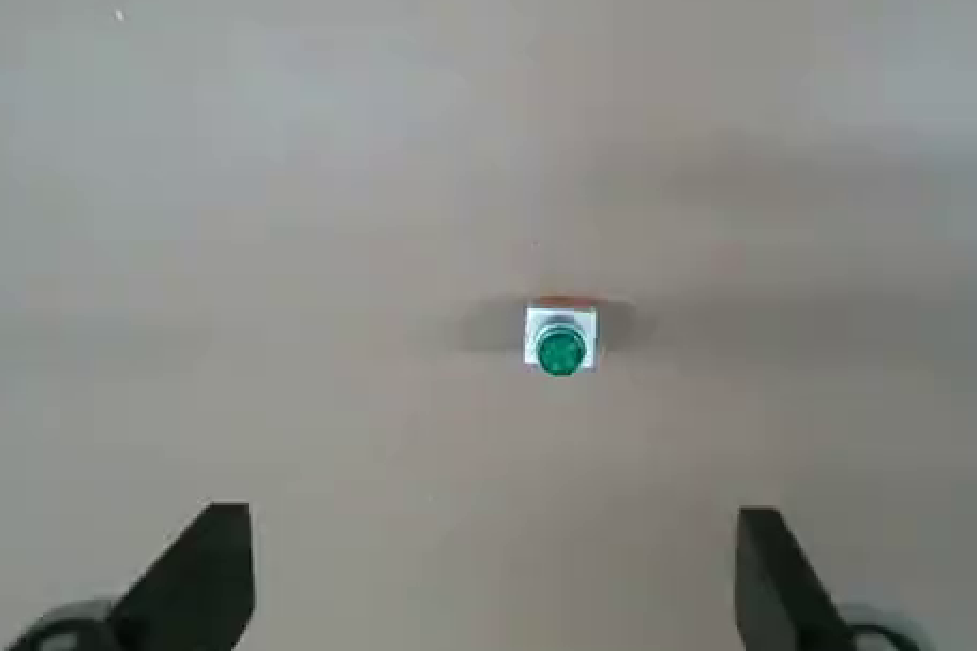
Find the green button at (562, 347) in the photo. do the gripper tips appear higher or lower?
Lower.
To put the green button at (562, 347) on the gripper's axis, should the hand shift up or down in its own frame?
Down.
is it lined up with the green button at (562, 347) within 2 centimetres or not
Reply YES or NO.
NO.
